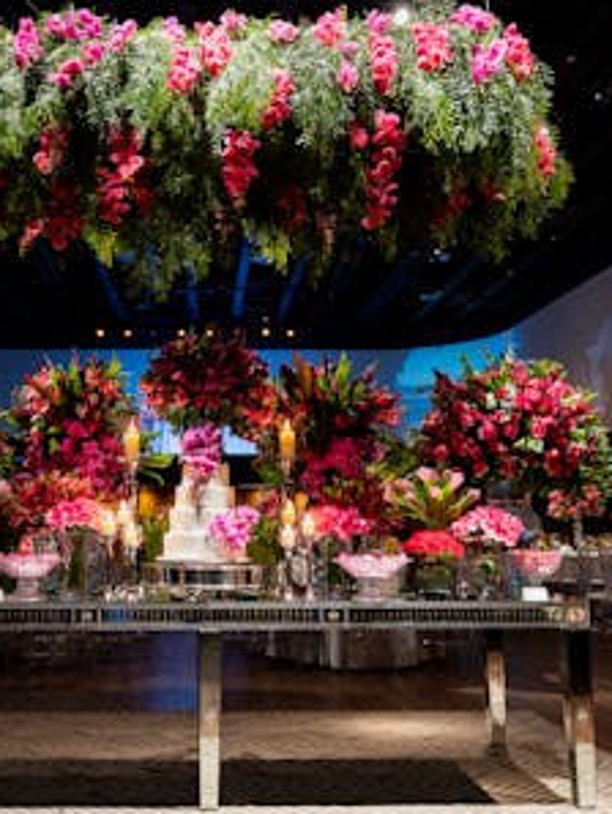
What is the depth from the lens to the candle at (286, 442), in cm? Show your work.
Edge pixels: (286, 418), (287, 466)
Actual span across the line of sight ≈ 23.6 cm
Apparent span = √((287 − 286)² + (466 − 418)²) = 48 px
Focal length ≈ 970 px
Depth = focal length × actual span ÷ apparent span = 970 × 23.6 ÷ 48 = 476.9 cm
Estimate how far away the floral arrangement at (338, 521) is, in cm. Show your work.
Edge pixels: (307, 520), (371, 527)
Actual span across the line of sight ≈ 28.8 cm
Apparent span = √((371 − 307)² + (527 − 520)²) = 64 px
Depth = focal length × actual span ÷ apparent span = 970 × 28.8 ÷ 64 = 436.5 cm
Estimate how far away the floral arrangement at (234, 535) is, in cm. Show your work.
Edge pixels: (236, 506), (236, 559)
Actual span across the line of sight ≈ 25.8 cm
Apparent span = 559 − 506 = 53 px
Depth = focal length × actual span ÷ apparent span = 970 × 25.8 ÷ 53 = 472.2 cm
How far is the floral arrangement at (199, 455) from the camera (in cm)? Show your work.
Edge pixels: (201, 423), (201, 481)
Actual span across the line of sight ≈ 37.2 cm
Apparent span = 481 − 423 = 58 px
Depth = focal length × actual span ÷ apparent span = 970 × 37.2 ÷ 58 = 622.1 cm
